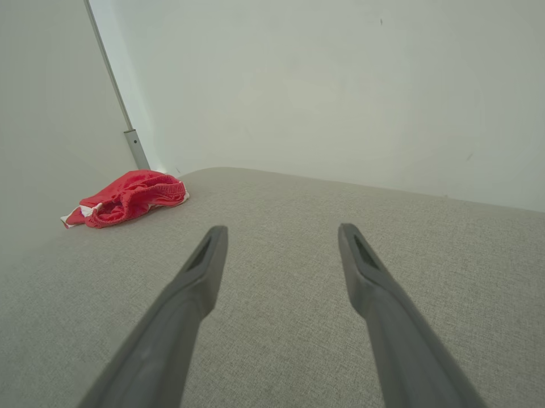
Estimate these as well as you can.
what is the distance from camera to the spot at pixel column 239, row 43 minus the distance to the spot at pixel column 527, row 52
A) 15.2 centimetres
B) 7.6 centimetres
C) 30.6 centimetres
C)
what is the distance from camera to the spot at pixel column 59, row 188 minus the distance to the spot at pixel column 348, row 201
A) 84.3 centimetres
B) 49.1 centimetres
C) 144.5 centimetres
B)
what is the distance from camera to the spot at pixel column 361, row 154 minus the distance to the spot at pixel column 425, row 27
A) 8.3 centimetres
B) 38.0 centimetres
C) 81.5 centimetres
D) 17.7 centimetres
D)
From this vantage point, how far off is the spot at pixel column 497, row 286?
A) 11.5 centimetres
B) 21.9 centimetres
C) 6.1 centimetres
B)
